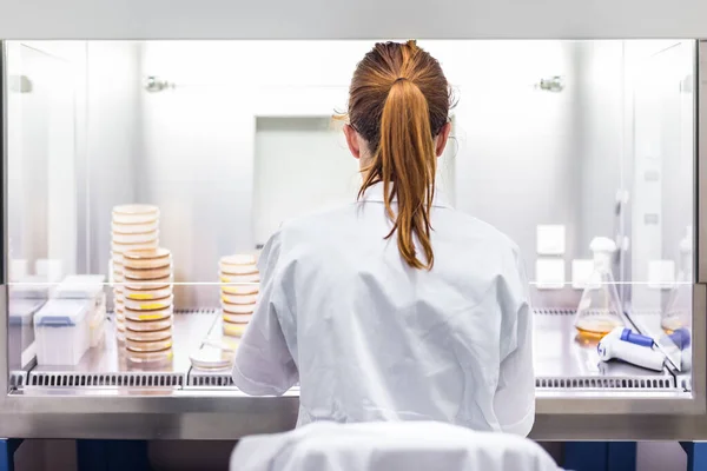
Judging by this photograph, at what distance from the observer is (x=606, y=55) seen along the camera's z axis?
7.16 feet

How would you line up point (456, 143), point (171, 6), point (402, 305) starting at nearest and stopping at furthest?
point (402, 305), point (171, 6), point (456, 143)

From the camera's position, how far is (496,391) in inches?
50.9

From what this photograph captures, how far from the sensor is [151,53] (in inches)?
87.4

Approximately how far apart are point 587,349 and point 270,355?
2.91 ft

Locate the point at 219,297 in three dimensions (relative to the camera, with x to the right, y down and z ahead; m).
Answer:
(-0.30, 0.14, 2.08)

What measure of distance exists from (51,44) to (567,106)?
3.88ft

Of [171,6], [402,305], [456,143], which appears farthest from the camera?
[456,143]

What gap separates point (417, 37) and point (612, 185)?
758mm

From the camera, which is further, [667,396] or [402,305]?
[667,396]

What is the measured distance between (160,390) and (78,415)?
0.15 metres

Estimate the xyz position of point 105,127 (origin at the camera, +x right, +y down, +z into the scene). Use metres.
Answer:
(-0.60, -0.26, 2.28)

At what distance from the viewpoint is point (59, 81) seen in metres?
2.11

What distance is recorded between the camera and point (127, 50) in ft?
7.29

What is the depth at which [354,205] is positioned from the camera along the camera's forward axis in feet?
4.17

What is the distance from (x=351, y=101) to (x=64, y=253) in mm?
1072

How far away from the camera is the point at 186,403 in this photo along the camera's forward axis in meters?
1.72

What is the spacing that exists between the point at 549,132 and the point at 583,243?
0.91 ft

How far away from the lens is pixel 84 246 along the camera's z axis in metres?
2.25

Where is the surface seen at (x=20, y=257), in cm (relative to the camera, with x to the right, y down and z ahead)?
(-64, 4, 180)

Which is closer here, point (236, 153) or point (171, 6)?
point (171, 6)

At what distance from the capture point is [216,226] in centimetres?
230

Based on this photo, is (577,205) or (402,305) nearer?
(402,305)
